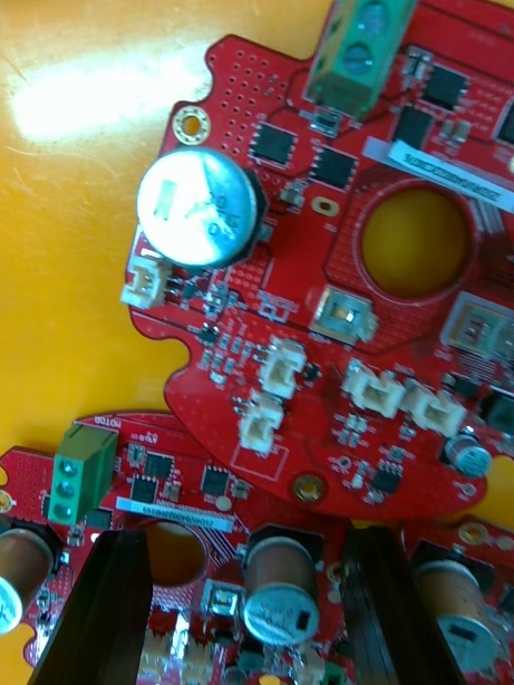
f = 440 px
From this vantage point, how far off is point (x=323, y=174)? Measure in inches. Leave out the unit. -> 2.8
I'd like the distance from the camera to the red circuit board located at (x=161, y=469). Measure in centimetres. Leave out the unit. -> 10.1
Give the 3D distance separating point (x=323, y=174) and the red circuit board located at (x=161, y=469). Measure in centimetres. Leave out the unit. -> 7.2
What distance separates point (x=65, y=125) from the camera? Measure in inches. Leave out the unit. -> 3.0
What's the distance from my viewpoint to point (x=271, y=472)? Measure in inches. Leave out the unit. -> 3.4
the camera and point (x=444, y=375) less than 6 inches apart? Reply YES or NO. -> YES
